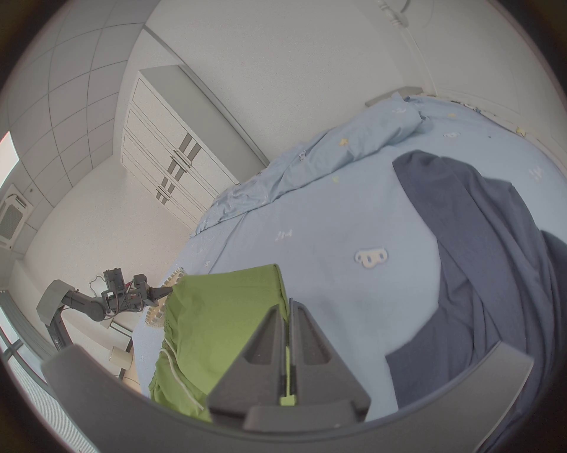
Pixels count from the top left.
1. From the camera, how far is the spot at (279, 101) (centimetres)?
Approximately 115.0 cm.
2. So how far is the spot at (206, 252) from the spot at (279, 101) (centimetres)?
Approximately 139.0 cm.
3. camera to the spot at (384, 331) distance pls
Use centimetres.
Approximately 13.8 cm.
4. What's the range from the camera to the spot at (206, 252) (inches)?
Approximately 27.3 in.
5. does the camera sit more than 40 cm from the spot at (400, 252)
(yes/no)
No.
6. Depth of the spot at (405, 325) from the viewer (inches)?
Approximately 5.0 in.
